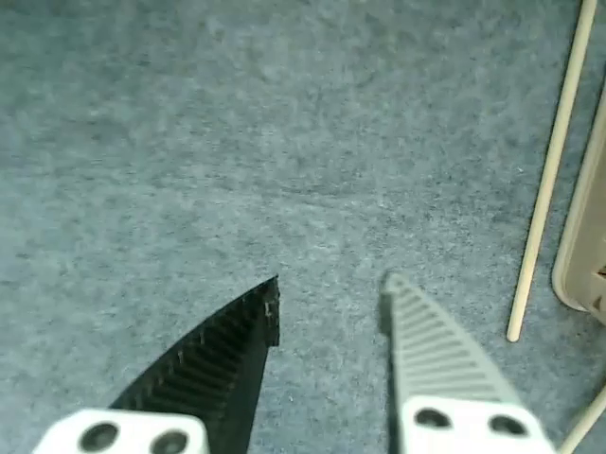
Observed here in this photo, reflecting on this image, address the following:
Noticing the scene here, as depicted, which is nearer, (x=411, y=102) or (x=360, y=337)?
(x=411, y=102)

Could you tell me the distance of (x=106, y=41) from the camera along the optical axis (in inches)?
8.48

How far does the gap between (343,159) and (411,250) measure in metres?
0.06

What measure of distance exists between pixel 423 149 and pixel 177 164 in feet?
0.41

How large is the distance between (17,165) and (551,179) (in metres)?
0.28

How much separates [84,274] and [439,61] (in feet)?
0.72

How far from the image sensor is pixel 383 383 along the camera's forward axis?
0.24 metres

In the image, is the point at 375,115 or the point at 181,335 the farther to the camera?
the point at 181,335

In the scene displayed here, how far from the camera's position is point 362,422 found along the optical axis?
0.800ft

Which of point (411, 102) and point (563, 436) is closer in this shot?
point (411, 102)

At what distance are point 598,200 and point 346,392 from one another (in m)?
0.16

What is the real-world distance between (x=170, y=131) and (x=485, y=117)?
155mm

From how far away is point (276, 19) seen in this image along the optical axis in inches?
8.06

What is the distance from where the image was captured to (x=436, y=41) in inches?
7.83

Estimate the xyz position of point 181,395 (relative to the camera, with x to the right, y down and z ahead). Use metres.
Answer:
(-0.024, 0.033, 0.085)

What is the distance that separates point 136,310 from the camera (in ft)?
0.80

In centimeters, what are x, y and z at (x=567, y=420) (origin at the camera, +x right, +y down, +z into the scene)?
(14.3, 10.5, 23.1)

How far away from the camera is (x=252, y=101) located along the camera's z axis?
0.21 m

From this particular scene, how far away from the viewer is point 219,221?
0.747 feet

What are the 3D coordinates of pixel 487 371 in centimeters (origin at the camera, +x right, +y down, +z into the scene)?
(3.9, 3.0, 9.0)

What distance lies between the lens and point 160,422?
0.241 ft
